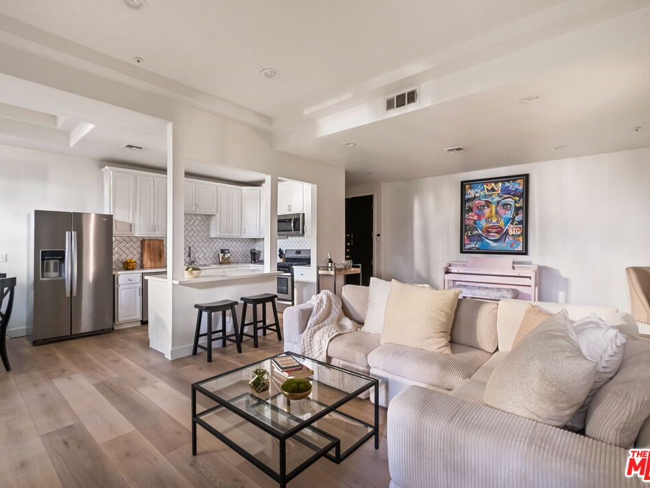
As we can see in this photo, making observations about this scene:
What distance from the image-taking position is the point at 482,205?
5.75 metres

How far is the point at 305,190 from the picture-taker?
6.31 meters

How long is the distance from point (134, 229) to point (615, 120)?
602 cm

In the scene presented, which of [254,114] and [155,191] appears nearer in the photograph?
[254,114]

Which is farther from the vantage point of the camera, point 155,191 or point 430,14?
point 155,191

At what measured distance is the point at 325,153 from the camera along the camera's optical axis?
4659mm

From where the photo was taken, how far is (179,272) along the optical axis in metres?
3.55

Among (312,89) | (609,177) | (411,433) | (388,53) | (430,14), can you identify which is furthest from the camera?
(609,177)

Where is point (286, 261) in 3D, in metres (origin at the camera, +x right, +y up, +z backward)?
(-0.78, -0.34, -6.69)

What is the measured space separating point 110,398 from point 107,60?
2704 millimetres

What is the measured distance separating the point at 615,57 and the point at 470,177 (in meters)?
3.64

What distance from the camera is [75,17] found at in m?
2.25

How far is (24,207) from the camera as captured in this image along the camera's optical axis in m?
4.36

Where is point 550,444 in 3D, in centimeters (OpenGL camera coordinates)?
(71, -63, -110)

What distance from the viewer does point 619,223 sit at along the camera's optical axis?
466 cm

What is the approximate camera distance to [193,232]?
6.13 metres

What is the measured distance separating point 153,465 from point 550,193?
19.0 ft

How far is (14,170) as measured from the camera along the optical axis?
4272mm

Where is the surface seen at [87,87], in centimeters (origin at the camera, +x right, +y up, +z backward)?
(-201, 132, -281)

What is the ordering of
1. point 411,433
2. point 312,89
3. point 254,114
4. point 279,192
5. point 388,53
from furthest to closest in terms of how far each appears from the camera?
point 279,192 → point 254,114 → point 312,89 → point 388,53 → point 411,433

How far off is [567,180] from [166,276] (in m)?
5.73

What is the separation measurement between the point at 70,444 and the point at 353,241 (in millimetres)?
5862

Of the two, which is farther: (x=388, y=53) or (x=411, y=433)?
(x=388, y=53)
